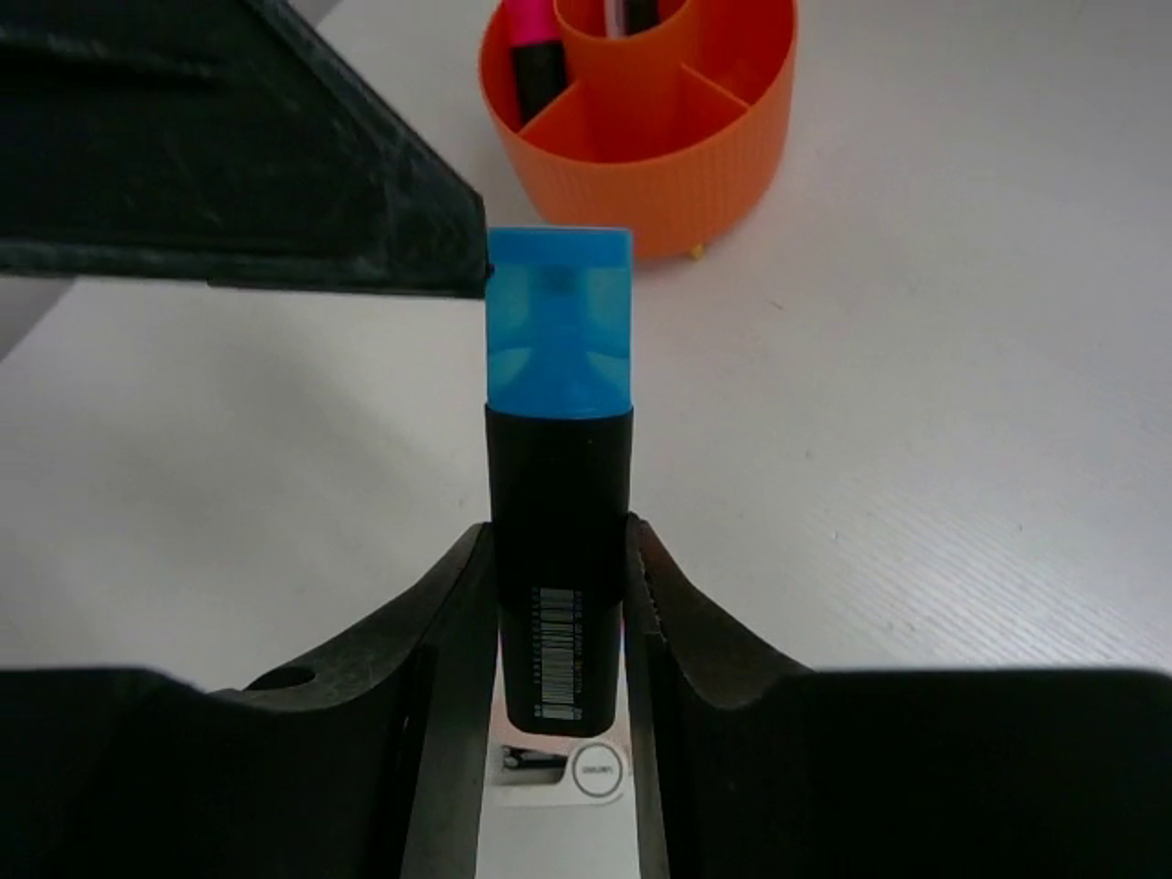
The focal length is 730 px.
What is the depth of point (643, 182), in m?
0.316
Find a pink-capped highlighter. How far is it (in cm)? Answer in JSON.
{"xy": [539, 55], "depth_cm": 34.9}
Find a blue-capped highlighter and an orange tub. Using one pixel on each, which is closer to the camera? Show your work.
Blue-capped highlighter: pixel (559, 288), depth ≈ 12.0 cm
Orange tub: pixel (672, 83), depth ≈ 32.2 cm
Comparison: 12.0 < 32.2
Closer to the camera: blue-capped highlighter
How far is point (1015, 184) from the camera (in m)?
0.373
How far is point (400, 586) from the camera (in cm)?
36.4
